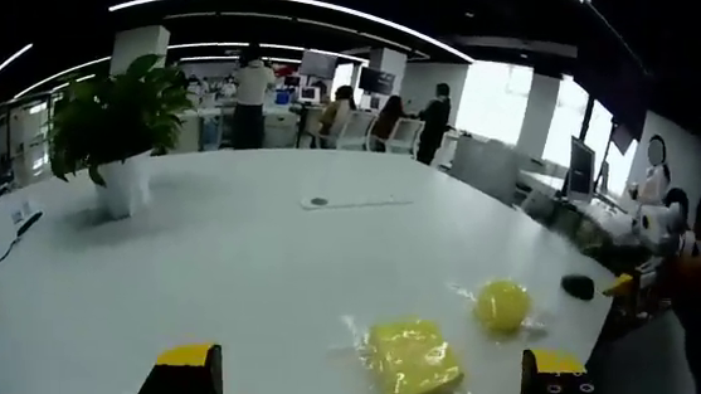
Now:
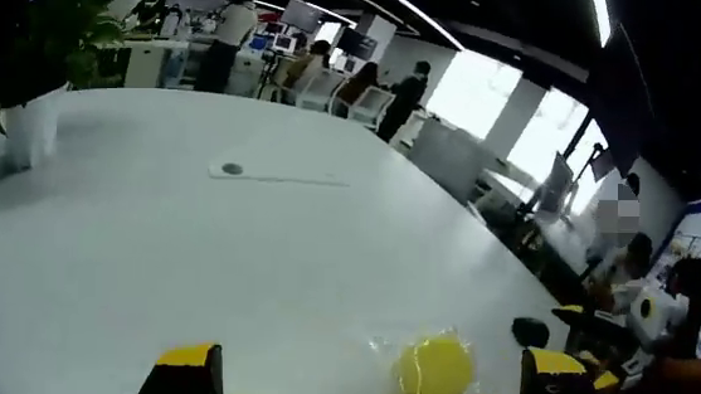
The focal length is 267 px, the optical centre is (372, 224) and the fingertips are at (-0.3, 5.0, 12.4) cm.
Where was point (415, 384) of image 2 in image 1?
[490, 311]
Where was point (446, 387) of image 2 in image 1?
[513, 308]
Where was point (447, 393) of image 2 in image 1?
[515, 315]
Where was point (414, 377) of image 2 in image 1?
[489, 307]
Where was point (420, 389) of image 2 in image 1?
[496, 313]
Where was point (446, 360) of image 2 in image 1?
[509, 293]
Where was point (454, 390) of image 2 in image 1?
[520, 314]
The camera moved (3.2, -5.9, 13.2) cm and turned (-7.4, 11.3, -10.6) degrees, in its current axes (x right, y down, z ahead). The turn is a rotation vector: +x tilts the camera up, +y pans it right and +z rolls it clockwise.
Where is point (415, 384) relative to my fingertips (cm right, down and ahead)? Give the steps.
Match in image 1: (490, 311)
Lens distortion: too large to triangulate
Estimated depth ≈ 21.9 cm
Right of the camera ≈ 4.1 cm
Down from the camera ≈ 15.2 cm
From the fingertips = (right, down, depth) - fingertips = (4.1, 15.2, 21.9) - (-0.3, 5.0, 12.4) = (4.4, 10.2, 9.5) cm
If I closed now, would that point be between the fingertips? no
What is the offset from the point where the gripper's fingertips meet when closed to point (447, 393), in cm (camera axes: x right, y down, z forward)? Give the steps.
Match in image 1: (515, 315)
Lens distortion: too large to triangulate
Estimated depth ≈ 21.3 cm
Right of the camera ≈ 7.2 cm
Down from the camera ≈ 16.2 cm
From the fingertips = (right, down, depth) - fingertips = (7.2, 16.2, 21.3) - (-0.3, 5.0, 12.4) = (7.5, 11.2, 8.9) cm
If I closed now, would that point be between the fingertips? no
